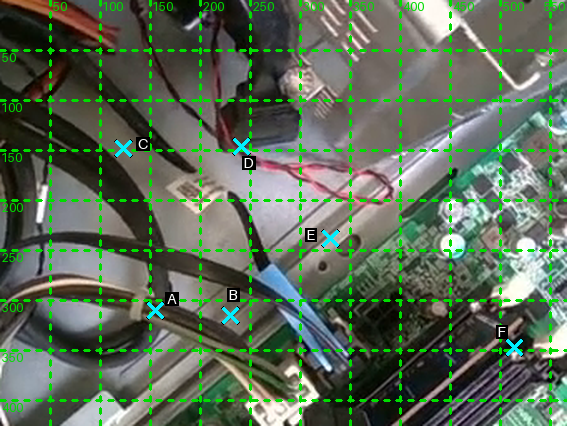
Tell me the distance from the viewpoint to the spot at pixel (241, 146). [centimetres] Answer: 18.1 cm
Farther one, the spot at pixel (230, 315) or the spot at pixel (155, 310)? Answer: The spot at pixel (230, 315)
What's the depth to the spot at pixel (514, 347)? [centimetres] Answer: 20.8 cm
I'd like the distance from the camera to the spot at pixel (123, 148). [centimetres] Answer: 22.4 cm
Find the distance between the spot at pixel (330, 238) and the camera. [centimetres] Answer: 22.3 cm
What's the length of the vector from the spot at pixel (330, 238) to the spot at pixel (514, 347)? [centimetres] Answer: 6.9 cm
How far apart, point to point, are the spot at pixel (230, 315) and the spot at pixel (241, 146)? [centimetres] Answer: 6.7 cm
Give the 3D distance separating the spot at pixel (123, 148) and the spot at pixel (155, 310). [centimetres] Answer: 8.6 cm
